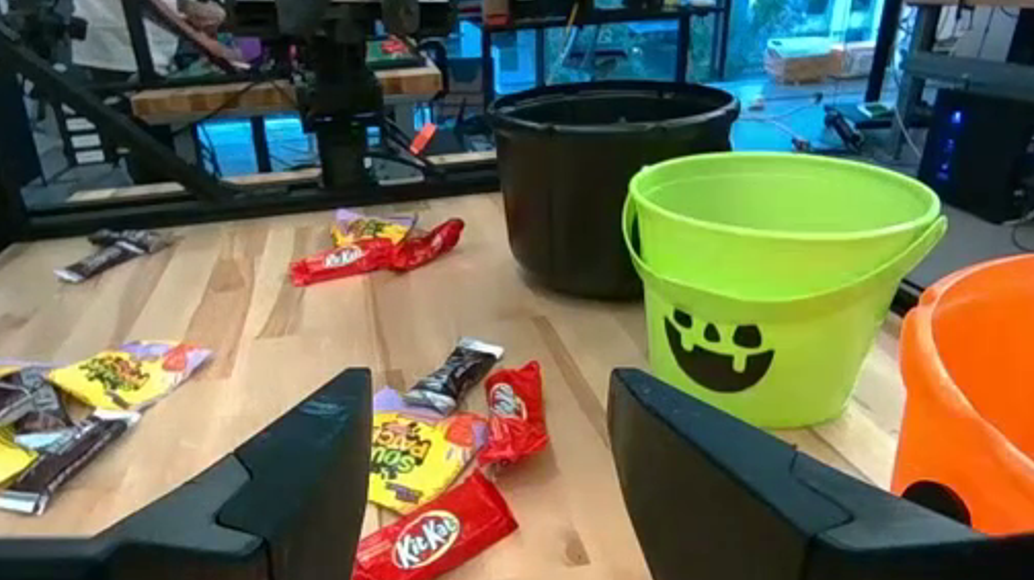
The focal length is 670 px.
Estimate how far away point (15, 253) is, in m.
0.675
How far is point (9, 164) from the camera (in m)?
0.689
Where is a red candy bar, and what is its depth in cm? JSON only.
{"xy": [454, 527], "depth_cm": 29.0}
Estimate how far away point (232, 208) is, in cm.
71.9
